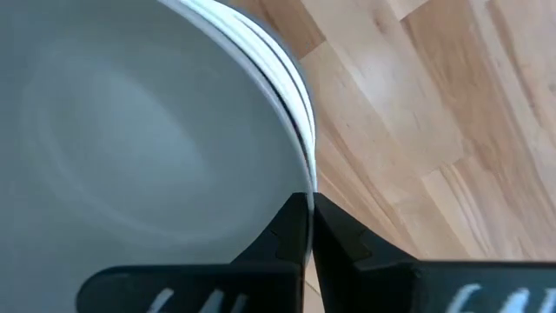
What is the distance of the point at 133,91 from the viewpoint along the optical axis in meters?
0.119

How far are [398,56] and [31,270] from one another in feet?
0.799

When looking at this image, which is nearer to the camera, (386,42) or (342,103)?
(386,42)

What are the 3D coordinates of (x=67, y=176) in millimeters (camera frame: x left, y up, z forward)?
(102, -10, 133)

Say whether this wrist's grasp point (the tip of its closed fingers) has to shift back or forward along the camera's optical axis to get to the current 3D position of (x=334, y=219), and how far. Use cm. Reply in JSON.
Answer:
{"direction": "back", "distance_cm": 2.9}

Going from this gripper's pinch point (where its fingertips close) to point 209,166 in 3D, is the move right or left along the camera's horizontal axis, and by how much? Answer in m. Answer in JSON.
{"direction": "left", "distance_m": 0.043}

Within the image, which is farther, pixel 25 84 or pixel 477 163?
pixel 477 163

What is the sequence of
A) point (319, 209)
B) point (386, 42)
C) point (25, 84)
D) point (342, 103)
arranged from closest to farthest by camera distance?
point (319, 209)
point (25, 84)
point (386, 42)
point (342, 103)

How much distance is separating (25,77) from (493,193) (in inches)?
12.26

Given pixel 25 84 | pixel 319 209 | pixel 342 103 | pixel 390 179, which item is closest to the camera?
pixel 319 209

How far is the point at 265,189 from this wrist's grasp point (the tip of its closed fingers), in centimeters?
2.2

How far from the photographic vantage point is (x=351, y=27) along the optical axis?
0.637ft

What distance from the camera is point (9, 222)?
0.128 metres

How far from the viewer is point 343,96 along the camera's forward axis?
0.219 m

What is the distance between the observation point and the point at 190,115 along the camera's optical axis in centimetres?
11.9

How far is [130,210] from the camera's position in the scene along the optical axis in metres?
0.140

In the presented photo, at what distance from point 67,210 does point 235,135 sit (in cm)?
9.5

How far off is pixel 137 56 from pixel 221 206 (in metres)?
0.073

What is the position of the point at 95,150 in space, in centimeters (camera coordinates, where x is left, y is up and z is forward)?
(8.8, 0.3, 13.1)

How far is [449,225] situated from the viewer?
0.844 feet

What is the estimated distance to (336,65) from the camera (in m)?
0.209

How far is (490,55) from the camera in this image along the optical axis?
0.608ft

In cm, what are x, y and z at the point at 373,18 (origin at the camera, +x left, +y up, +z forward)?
(-6.2, 9.3, 18.9)

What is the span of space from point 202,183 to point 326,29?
5.51 inches

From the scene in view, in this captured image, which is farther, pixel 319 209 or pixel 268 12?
pixel 268 12

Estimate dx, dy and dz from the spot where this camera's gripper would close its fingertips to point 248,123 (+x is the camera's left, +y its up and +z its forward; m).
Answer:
(0.024, 0.032, 0.003)

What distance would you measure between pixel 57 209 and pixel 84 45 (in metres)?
0.080
